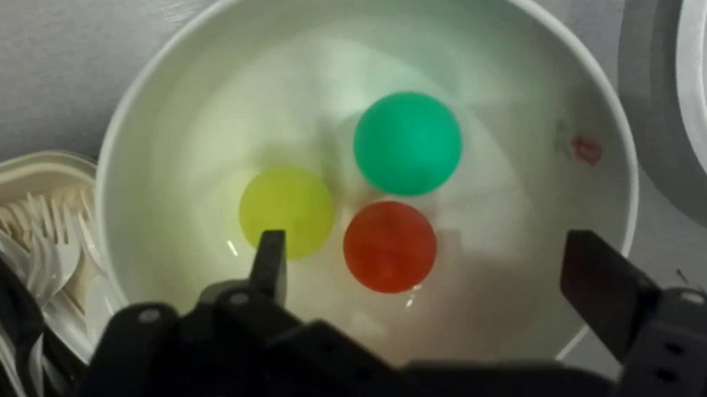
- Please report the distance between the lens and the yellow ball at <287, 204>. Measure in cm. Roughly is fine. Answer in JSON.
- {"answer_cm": 20}
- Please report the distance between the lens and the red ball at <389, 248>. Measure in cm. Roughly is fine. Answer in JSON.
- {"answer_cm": 21}
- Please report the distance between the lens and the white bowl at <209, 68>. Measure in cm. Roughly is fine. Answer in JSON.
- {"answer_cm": 17}
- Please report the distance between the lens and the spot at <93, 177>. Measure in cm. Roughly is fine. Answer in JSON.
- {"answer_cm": 18}
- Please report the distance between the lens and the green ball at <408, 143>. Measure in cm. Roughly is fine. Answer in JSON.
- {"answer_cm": 19}
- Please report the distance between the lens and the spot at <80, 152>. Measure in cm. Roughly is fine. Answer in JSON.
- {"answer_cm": 23}
